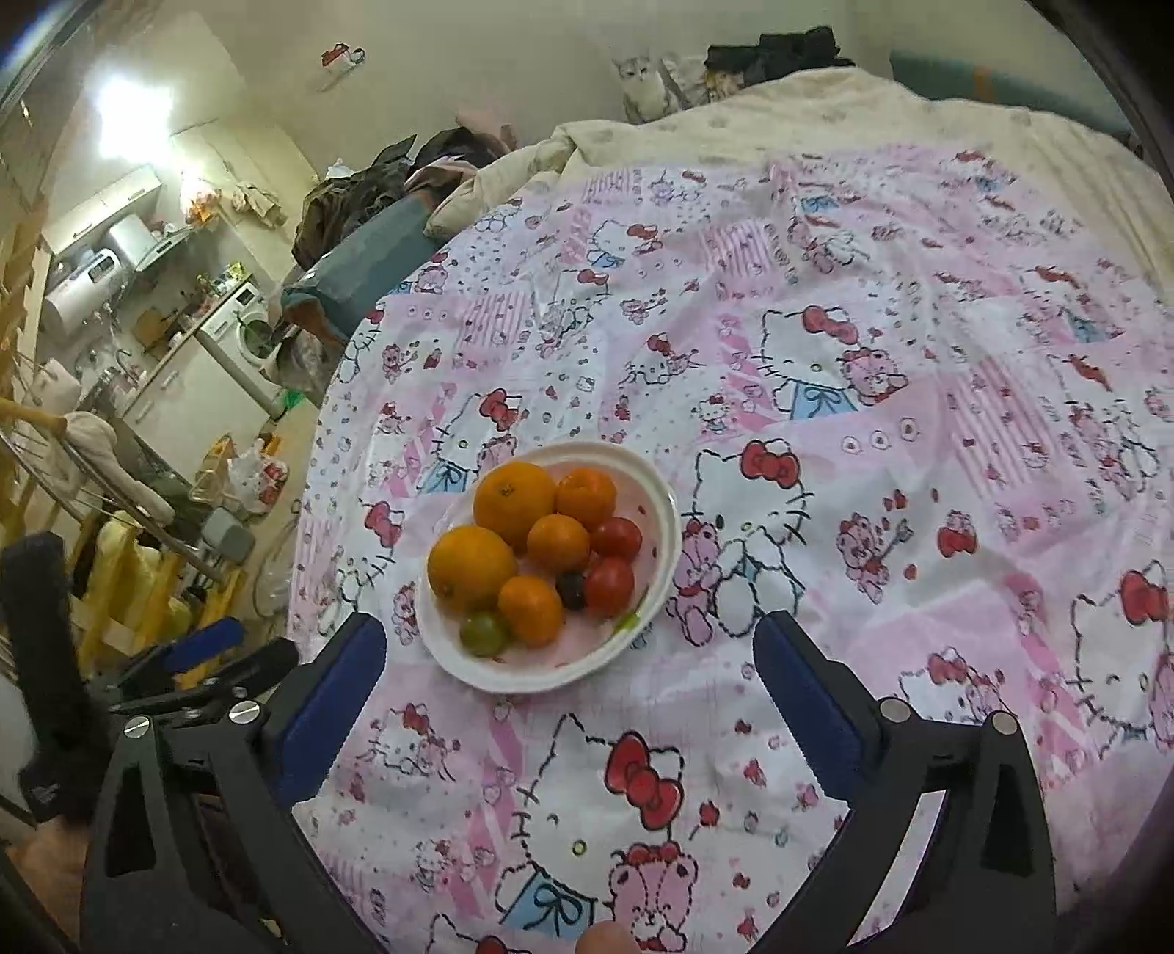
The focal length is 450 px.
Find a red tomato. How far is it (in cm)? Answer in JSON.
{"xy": [617, 538], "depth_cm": 28.4}
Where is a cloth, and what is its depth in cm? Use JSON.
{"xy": [952, 531], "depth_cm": 19.5}
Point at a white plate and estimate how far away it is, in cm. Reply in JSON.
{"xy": [585, 647], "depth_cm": 26.3}
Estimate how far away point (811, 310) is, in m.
0.337
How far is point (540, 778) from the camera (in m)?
0.225
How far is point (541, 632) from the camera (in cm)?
26.4
